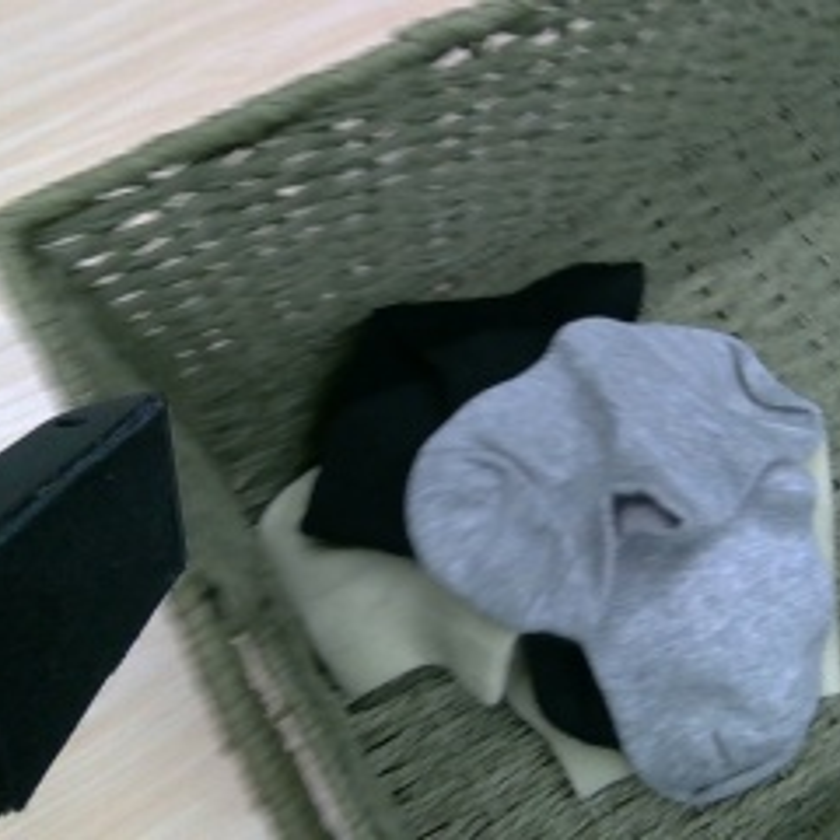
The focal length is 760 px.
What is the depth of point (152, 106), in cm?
29.4
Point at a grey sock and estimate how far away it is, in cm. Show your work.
Position in the image: (610, 484)
Edge pixels: (511, 382), (818, 679)
Span in pixels = √((818 − 511)² + (679 − 382)²) = 427 px
Actual span ≈ 12.1 cm
Depth = focal length × actual span / span in pixels = 760 × 12.1 / 427 = 21.5 cm
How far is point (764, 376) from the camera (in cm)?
25.5
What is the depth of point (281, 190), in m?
0.18
